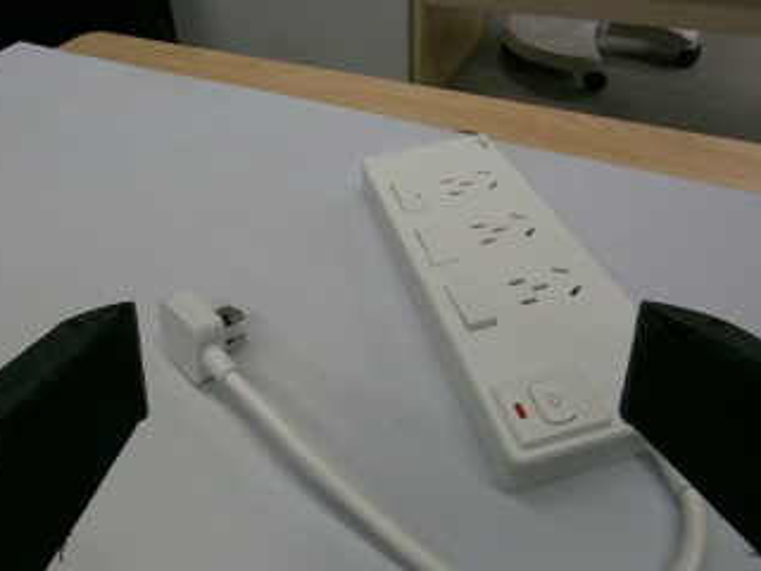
Question: From the viewpoint of someone looking back toward the camera, is the plug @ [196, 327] right of the power strip?
Options: yes | no
Answer: yes

Question: Taking x to grow rightward, would the offset dx = x_centre - x_object for the power strip be positive or negative?
Options: negative | positive
Answer: negative

Question: Which way should the plug slide to get farther from the centre of the photo, left or right?
Options: right | left
Answer: left

